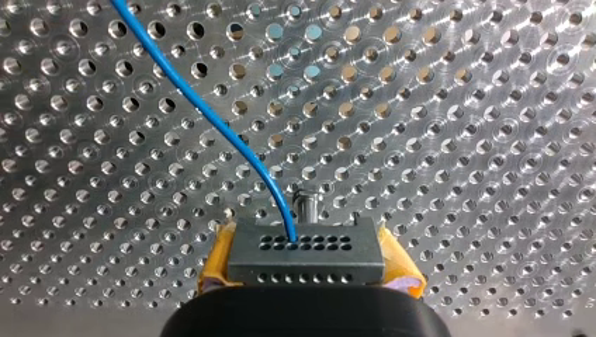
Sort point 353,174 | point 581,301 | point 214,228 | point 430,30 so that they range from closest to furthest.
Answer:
1. point 430,30
2. point 353,174
3. point 214,228
4. point 581,301

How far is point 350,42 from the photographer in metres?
0.220

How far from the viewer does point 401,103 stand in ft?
0.770

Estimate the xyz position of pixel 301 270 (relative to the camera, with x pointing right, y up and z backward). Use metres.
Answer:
(0.001, -0.026, -0.124)

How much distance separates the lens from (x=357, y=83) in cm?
23.0

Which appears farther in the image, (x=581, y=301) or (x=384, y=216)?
(x=581, y=301)

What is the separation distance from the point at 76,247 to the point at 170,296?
7.2cm

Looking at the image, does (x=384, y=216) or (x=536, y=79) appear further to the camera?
(x=384, y=216)

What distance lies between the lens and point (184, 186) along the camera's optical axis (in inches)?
10.32

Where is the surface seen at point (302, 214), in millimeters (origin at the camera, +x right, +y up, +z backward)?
(2, -20, -253)

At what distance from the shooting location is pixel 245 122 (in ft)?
0.792

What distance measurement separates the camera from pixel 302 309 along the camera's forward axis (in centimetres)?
8.7

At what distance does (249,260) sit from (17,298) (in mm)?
274

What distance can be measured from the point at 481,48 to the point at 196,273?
227 millimetres

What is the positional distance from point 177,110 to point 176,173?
0.136ft

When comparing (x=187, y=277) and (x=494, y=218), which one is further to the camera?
(x=187, y=277)

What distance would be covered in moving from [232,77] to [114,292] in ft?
0.601

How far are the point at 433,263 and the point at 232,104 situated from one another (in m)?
0.170

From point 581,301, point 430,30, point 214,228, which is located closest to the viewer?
point 430,30

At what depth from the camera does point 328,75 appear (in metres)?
0.228

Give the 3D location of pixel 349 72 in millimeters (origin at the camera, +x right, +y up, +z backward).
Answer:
(27, 58, -227)

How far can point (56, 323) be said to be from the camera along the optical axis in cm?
32.1

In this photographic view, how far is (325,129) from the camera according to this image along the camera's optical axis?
0.245 m
